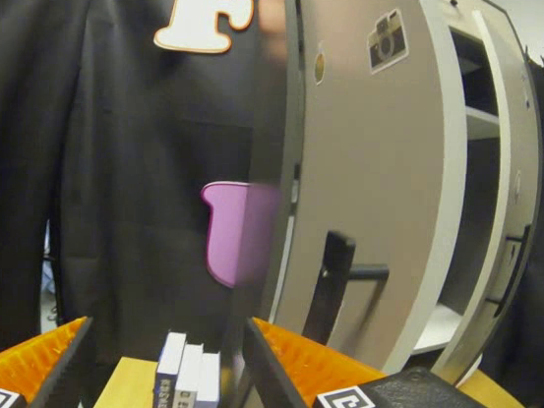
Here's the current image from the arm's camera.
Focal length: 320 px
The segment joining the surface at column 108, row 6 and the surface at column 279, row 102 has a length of 57.7 centimeters.
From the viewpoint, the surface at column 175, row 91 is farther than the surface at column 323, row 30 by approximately 34.6 centimeters.
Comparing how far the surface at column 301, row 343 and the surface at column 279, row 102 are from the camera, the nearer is the surface at column 301, row 343.
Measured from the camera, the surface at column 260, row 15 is 58.6 centimeters away.
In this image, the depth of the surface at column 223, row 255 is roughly 72.1 centimeters.
